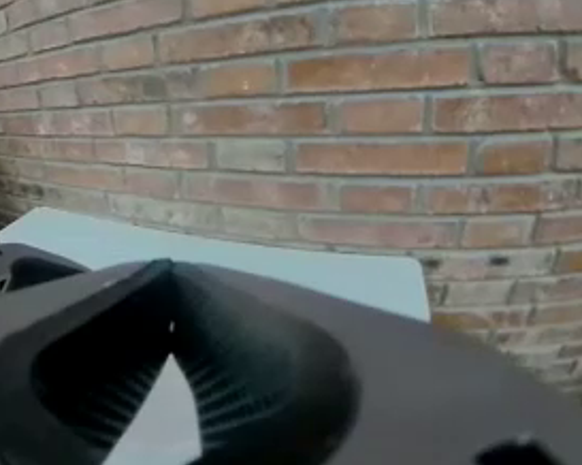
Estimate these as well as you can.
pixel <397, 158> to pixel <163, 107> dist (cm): 34
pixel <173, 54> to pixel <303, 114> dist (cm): 20
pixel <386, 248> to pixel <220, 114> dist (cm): 32
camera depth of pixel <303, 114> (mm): 410
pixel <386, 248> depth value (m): 0.51
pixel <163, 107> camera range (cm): 43
